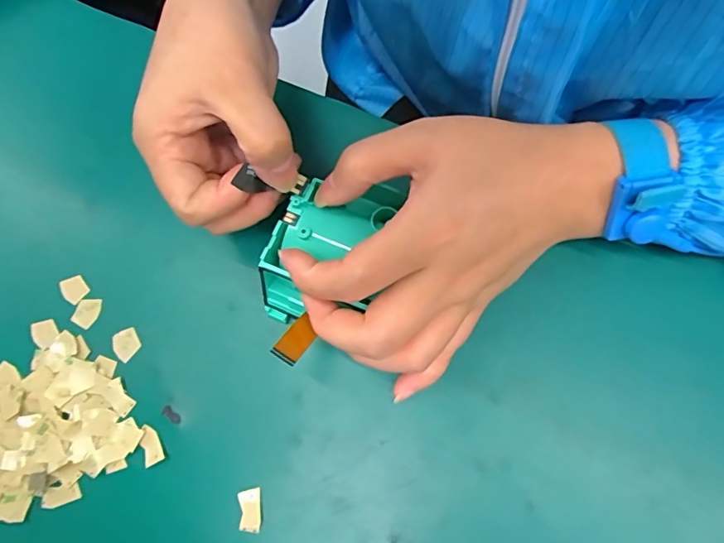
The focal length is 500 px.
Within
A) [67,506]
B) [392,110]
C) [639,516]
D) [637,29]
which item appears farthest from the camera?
[392,110]

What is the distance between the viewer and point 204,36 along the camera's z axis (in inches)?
8.52

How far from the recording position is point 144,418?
0.265 m

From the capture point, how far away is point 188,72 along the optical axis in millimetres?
221

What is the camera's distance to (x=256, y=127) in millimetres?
214

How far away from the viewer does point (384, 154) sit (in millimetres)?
223

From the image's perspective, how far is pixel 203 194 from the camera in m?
0.236

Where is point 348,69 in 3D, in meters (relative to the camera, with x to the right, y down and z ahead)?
(-0.011, -0.166, 0.408)

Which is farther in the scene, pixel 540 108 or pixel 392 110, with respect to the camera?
pixel 392 110

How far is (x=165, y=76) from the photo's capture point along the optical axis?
226mm

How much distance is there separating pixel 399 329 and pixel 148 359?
5.88 inches

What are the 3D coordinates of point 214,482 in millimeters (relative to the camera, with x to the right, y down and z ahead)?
(-75, 107, 252)

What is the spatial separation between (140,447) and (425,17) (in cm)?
25.9

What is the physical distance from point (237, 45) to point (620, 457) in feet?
0.857

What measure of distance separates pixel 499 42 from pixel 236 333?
19.4 cm

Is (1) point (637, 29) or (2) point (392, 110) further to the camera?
(2) point (392, 110)

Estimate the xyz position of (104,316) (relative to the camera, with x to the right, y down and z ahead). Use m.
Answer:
(-0.146, 0.026, 0.284)

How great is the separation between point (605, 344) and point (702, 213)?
7.8 cm

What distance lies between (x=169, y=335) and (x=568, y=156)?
224 mm

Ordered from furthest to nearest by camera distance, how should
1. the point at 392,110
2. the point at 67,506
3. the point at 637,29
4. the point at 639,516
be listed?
the point at 392,110, the point at 67,506, the point at 639,516, the point at 637,29

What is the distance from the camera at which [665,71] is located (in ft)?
0.659

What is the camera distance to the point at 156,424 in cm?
26.3

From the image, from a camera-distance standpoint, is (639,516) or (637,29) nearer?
(637,29)
